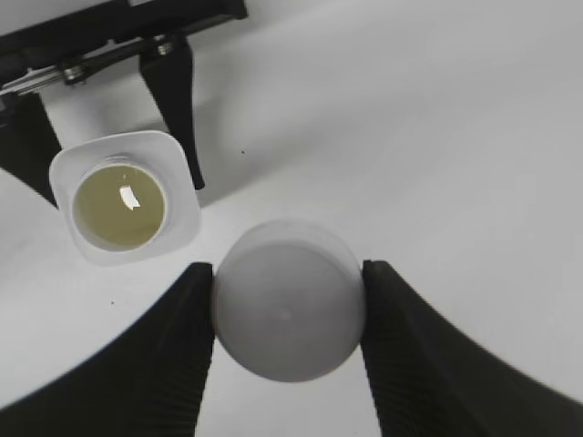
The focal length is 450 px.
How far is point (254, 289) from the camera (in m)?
0.101
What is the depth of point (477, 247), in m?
0.338
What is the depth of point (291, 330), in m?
0.102
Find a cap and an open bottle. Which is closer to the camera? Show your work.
Cap: at (289, 312), depth: about 10.1 cm
Open bottle: at (123, 195), depth: about 16.6 cm
Comparison: 10.1 < 16.6
Answer: cap
